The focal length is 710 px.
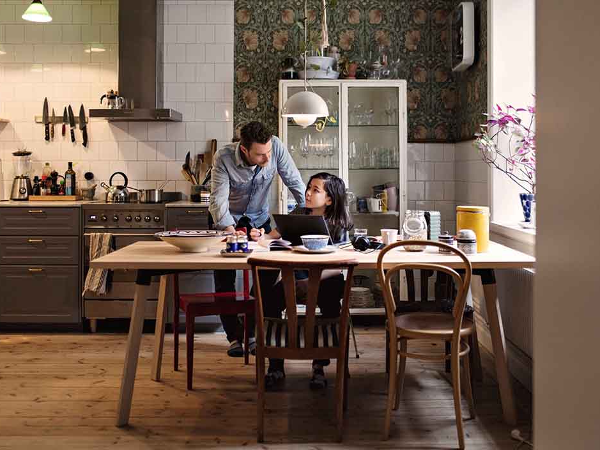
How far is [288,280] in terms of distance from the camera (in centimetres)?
311

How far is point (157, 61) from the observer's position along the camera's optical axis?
5.85 m

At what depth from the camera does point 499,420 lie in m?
3.44

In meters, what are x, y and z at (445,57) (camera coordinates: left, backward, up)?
(-1.21, -5.94, 1.40)

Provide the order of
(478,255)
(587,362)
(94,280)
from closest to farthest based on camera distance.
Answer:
(587,362), (478,255), (94,280)

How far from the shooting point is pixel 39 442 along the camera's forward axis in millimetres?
3184

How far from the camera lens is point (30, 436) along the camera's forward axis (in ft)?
10.7

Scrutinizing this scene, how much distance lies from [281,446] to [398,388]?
72 centimetres

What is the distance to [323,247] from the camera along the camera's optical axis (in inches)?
143

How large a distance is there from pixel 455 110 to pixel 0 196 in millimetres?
3844

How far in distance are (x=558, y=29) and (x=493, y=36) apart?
13.6 feet

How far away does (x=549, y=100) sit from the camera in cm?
84

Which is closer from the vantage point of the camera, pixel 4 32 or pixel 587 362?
pixel 587 362

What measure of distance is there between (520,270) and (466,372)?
87 centimetres

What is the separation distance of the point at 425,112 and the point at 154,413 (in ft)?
11.5

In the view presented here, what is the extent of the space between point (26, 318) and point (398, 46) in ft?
12.1

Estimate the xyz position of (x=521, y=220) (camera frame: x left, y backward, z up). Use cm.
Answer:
(-146, -469, 3)

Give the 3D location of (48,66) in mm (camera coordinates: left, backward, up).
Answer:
(2125, -6087, 1344)

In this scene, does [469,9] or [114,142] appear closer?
[469,9]

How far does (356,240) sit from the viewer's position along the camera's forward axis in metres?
3.73

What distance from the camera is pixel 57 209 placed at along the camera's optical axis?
5484 millimetres

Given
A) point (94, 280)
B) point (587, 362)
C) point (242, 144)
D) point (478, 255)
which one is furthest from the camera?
point (94, 280)

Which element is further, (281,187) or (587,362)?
(281,187)
